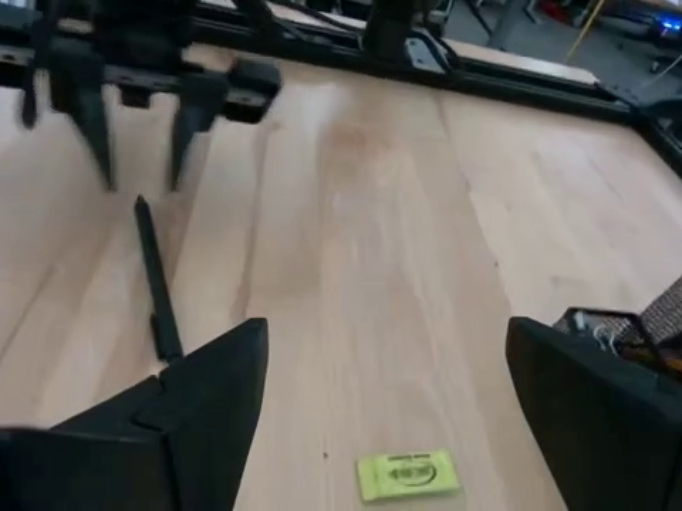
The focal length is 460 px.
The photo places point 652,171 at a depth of 537 mm.
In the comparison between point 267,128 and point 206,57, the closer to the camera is point 267,128.
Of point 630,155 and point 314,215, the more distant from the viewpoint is point 630,155.
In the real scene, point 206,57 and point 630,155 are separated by 509 mm, point to point.
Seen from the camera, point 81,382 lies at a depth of 228 mm.
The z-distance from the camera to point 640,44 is 3901 mm.
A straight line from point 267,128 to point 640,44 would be 4683 mm long.
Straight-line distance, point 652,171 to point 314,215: 435 mm.
